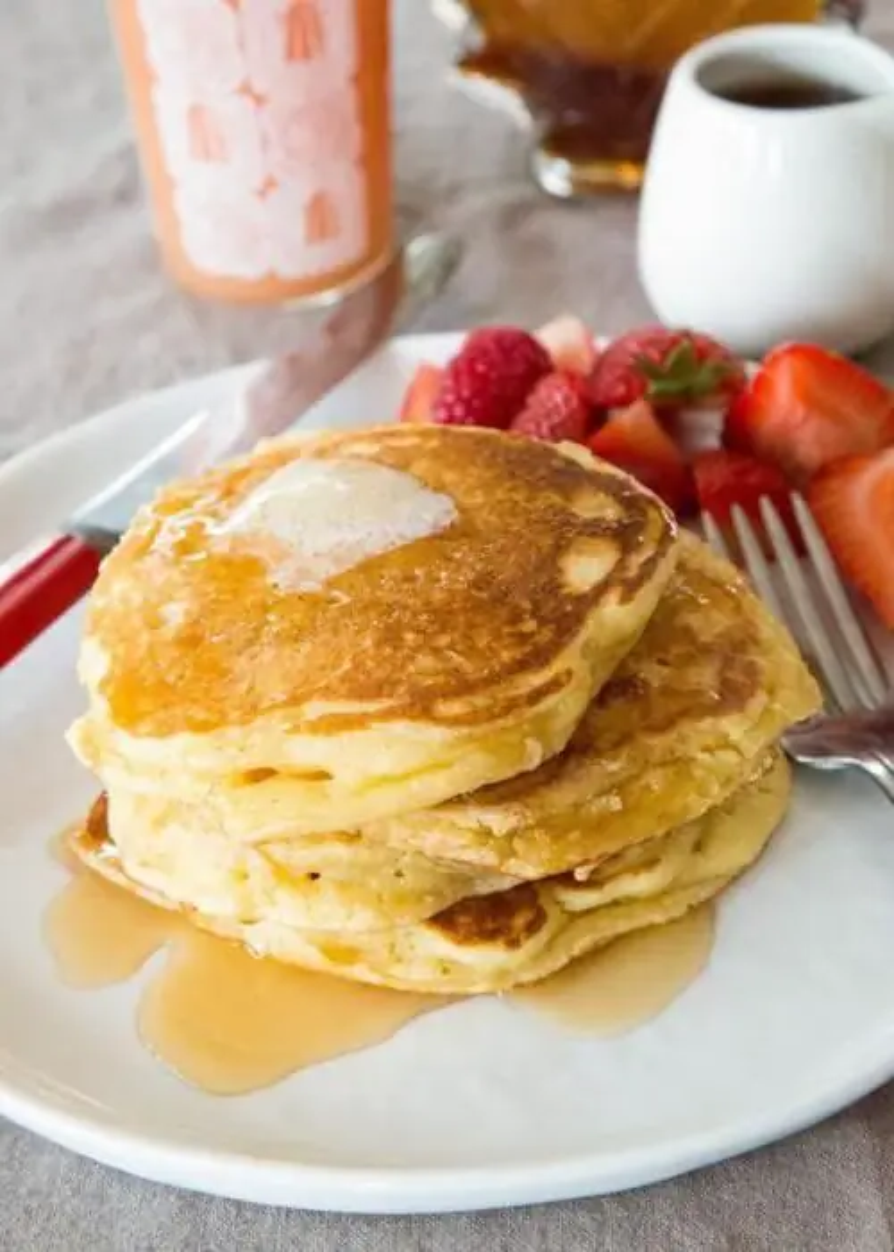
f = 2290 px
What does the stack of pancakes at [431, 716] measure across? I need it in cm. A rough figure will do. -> 11 centimeters.
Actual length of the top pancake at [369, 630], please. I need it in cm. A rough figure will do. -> 9 centimeters.
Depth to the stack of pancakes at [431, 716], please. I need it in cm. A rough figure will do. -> 32 centimeters.
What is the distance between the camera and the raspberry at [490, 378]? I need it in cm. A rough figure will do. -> 44 centimeters.
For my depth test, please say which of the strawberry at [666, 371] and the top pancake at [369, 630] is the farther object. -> The strawberry.
